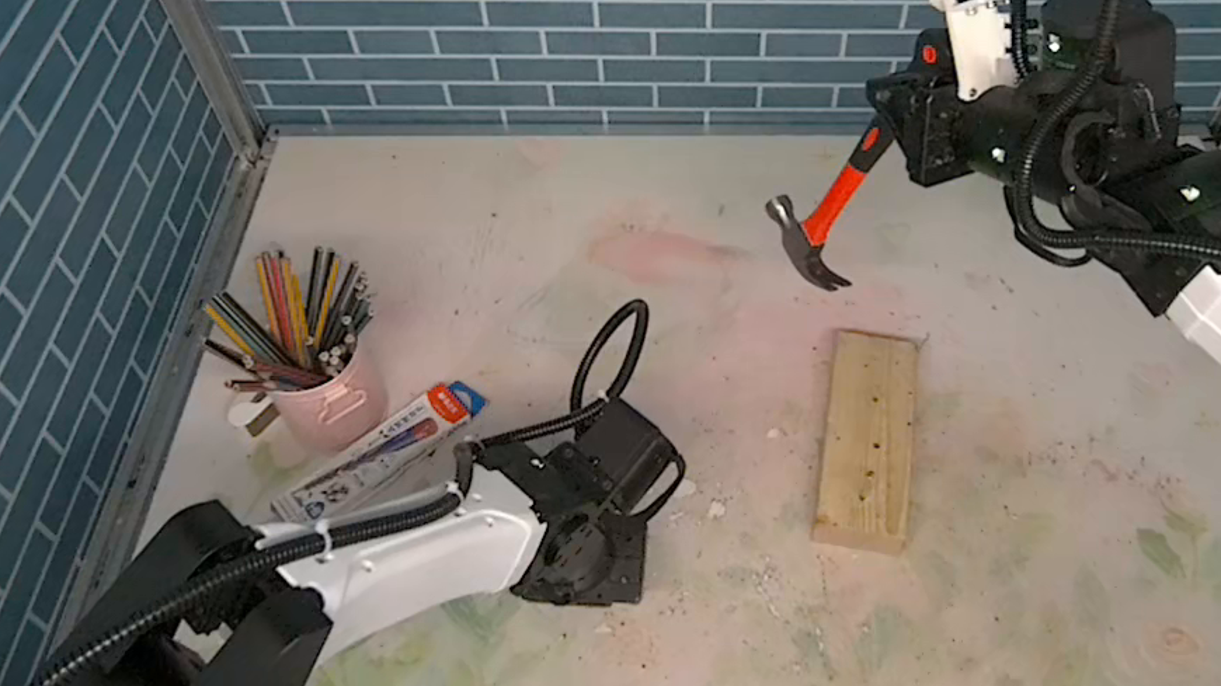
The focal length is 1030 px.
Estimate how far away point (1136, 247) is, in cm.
52.4
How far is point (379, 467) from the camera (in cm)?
94.4
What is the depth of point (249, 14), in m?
1.135
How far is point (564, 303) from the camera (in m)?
1.085
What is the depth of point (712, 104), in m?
1.251
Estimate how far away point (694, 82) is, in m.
1.224
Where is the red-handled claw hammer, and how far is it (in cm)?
(802, 239), 86.3 cm
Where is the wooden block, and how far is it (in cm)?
(863, 498), 89.8 cm
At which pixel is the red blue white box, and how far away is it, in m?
(442, 410), 0.984 m
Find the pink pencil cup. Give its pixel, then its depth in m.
(333, 415), 0.903 m
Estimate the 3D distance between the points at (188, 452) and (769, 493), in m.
0.548
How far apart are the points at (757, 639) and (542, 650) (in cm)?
17.8
